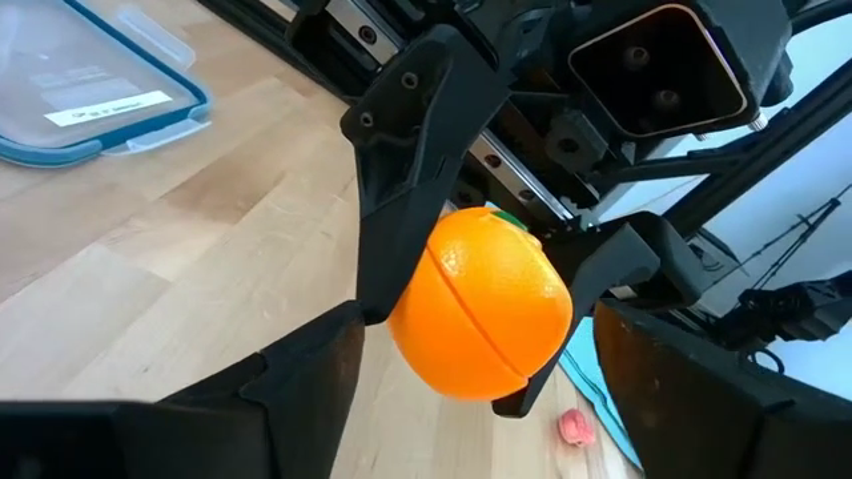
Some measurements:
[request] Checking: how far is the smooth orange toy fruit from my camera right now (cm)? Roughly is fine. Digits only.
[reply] 11
